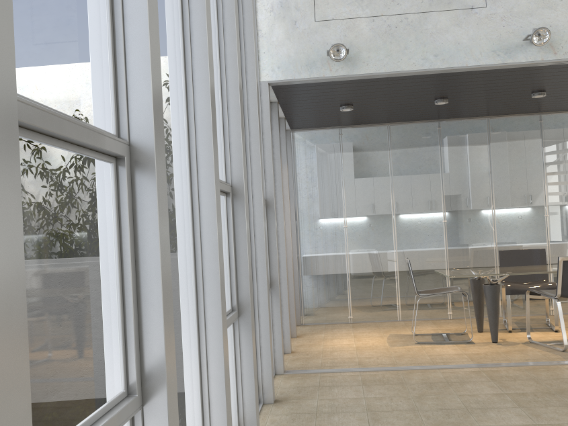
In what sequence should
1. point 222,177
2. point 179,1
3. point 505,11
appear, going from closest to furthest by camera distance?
point 179,1 < point 222,177 < point 505,11

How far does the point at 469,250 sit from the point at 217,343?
19.6ft

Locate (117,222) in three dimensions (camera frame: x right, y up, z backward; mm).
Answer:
(-499, -29, -1786)

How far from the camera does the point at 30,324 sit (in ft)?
4.14

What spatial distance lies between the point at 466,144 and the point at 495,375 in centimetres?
387

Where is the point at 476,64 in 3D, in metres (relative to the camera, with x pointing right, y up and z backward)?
(1.72, 1.33, -5.36)

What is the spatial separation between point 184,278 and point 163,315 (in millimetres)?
728

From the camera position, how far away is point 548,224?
7.90m

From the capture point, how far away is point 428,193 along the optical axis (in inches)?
318

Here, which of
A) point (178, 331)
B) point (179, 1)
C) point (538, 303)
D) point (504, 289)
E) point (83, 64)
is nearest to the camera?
point (83, 64)

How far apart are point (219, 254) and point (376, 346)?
13.6ft

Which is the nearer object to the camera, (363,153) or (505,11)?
(505,11)

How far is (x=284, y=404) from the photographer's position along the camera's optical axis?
14.7ft

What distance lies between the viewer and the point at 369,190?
8145 millimetres

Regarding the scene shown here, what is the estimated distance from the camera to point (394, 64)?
213 inches

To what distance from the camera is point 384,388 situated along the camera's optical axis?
4773mm

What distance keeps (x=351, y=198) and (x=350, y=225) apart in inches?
14.5

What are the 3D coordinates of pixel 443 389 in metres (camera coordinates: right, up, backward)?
(1.26, -1.39, -4.66)

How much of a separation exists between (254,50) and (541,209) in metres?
5.08

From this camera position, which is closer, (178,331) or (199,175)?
(178,331)

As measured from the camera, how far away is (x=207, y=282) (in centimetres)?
274

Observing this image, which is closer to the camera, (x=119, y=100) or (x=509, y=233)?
(x=119, y=100)

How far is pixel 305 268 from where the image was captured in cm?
822
